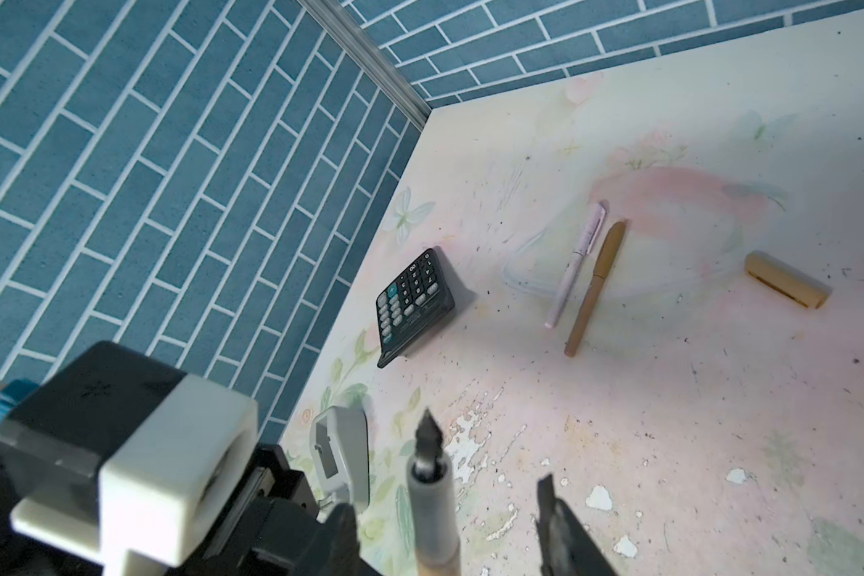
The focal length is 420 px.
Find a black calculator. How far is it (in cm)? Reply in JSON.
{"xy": [414, 303], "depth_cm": 55.4}
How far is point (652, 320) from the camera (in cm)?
37.6
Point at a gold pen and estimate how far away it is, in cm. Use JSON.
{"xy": [602, 267], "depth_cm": 42.0}
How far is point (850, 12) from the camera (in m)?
0.385
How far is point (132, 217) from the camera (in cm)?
54.2
